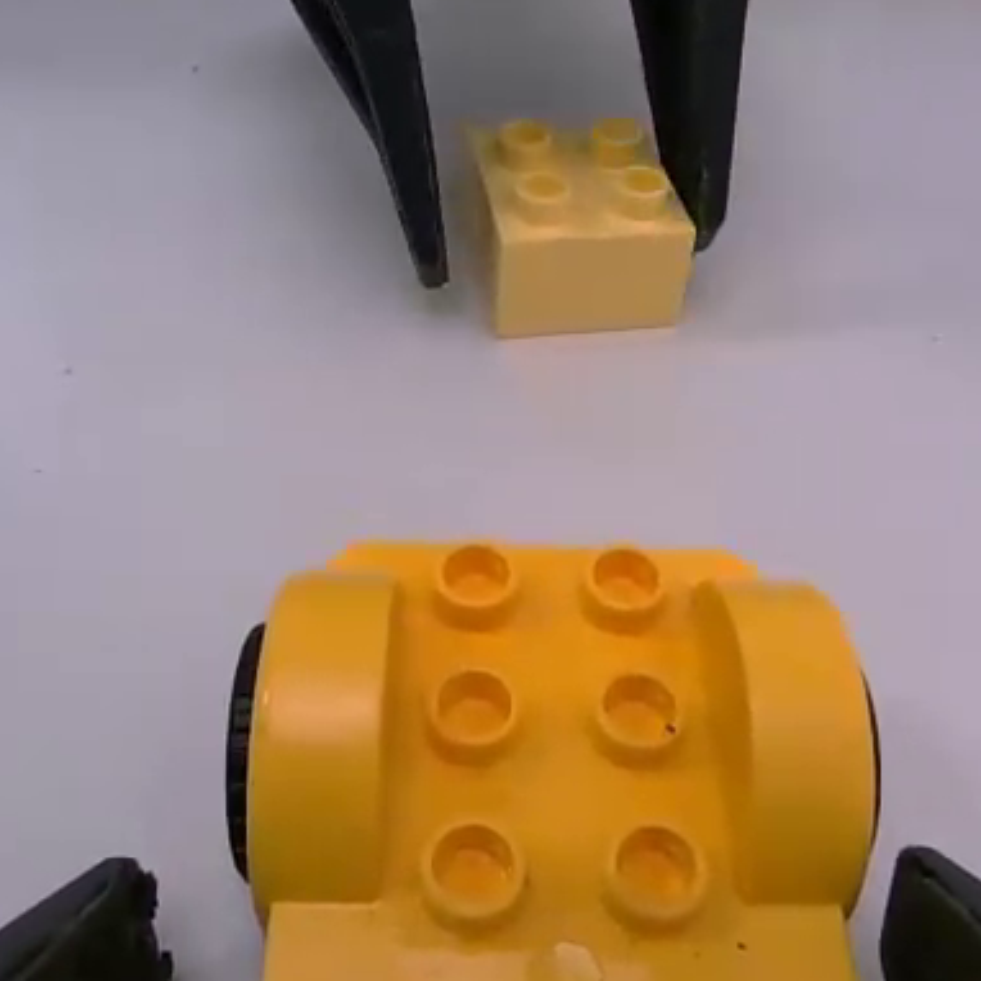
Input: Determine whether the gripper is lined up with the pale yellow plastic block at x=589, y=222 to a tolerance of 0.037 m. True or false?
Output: False
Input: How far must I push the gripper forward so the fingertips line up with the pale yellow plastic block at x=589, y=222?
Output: Roughly 9.8 cm
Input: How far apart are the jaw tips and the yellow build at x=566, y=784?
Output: Roughly 1.5 cm
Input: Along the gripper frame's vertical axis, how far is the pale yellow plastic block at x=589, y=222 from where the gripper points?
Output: Up: 4.8 cm
